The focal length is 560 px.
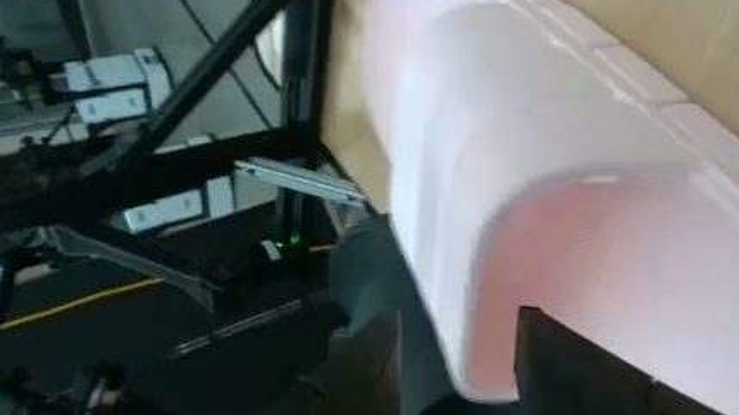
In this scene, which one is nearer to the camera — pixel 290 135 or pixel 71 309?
pixel 290 135

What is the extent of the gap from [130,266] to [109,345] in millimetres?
1934

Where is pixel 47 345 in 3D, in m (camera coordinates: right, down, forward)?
(-1.395, 0.600, 2.457)

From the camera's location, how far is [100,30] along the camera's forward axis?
19.159 ft

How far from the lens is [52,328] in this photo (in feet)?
8.213

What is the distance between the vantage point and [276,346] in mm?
2642

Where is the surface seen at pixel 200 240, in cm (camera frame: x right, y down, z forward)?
(-87.0, 17.3, 293.2)

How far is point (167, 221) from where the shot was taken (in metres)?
3.652

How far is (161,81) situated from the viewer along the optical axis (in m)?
5.497

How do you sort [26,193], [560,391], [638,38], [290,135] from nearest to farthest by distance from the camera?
[560,391] → [638,38] → [26,193] → [290,135]

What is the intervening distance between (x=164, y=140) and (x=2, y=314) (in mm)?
375

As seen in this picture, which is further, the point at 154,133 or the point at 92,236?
the point at 92,236

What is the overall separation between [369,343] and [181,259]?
0.785m

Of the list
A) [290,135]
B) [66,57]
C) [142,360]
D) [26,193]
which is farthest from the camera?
[66,57]

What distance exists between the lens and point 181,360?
250.9 centimetres

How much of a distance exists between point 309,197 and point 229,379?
1.929m

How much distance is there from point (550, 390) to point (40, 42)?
628.0cm

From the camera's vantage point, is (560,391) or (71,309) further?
(71,309)

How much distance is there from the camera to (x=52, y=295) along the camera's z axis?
258.0cm

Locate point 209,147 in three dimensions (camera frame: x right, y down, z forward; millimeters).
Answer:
(-179, -67, 643)

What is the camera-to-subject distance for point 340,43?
0.610m

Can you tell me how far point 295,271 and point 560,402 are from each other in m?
0.847

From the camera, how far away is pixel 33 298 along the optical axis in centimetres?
256.1
